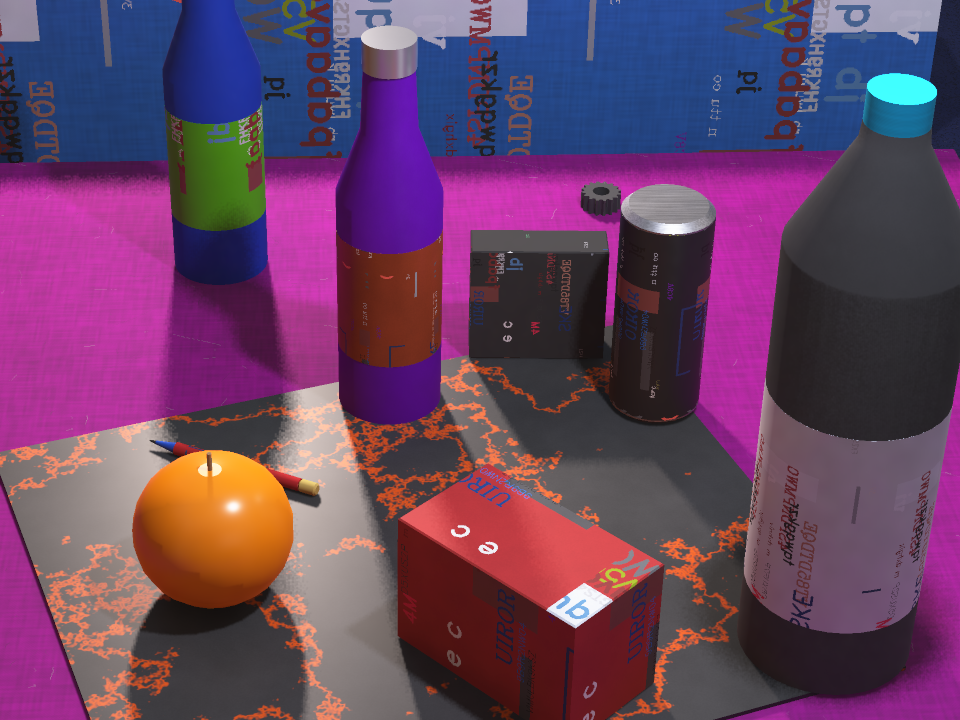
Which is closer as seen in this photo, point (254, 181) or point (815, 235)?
point (815, 235)

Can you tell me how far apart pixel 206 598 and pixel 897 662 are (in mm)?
346

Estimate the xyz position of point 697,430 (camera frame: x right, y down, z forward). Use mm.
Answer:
(126, 41, 1261)

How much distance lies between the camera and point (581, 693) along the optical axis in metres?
1.028

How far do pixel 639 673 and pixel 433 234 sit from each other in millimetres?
283

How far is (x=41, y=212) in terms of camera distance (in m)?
1.457

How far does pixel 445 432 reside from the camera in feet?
4.113

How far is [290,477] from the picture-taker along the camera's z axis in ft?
3.945

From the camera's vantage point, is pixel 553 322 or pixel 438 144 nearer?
pixel 553 322

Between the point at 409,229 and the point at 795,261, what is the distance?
0.285 m

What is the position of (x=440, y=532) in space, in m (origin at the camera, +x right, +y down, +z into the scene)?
(-0.019, 0.084, 1.053)

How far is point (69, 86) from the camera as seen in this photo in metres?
1.611

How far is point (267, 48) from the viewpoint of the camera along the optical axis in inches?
63.19

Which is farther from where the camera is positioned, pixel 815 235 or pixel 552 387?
pixel 552 387

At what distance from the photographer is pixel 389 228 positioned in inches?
46.69

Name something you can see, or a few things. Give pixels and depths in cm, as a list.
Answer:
- bottle (389, 245): 119.2 cm

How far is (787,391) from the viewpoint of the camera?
1.001 m

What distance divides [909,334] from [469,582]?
242mm
